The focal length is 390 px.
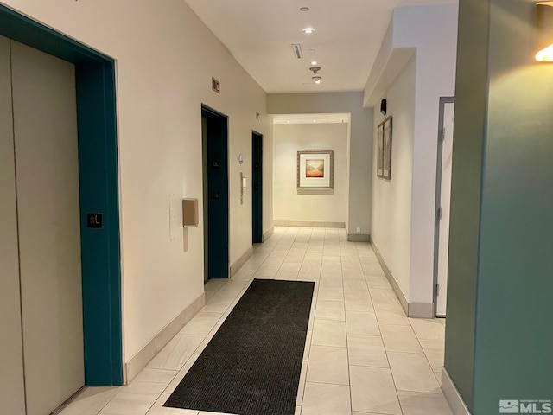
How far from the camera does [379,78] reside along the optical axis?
4852 mm

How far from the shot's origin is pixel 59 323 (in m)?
2.32

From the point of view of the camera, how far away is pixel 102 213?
7.97ft

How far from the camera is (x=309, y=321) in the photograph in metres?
3.75

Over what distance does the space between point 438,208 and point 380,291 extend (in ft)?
4.55

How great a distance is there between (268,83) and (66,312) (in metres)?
5.45

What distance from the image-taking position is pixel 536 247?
1.91 metres

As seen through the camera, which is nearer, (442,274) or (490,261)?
(490,261)

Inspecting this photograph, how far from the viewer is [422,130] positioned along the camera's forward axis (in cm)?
367

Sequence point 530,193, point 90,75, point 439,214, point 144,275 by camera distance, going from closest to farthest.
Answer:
point 530,193 → point 90,75 → point 144,275 → point 439,214

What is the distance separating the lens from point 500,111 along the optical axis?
1895 millimetres

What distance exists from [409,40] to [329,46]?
1.30 meters

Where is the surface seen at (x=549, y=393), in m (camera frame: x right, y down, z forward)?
(1.38, 0.94, 1.96)

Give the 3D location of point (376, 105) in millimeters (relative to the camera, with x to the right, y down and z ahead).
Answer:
(1814, -1845, 7039)

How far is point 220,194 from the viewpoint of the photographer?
500cm

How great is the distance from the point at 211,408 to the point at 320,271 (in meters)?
3.39

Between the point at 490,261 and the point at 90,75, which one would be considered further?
the point at 90,75

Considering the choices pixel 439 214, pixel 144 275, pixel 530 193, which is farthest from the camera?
pixel 439 214

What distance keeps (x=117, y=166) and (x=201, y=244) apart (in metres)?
1.82

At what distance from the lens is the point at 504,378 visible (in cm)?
198

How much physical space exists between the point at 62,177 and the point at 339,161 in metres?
8.02

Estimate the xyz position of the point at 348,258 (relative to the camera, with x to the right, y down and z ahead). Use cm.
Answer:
(119, 84, 636)

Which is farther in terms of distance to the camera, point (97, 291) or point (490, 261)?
point (97, 291)
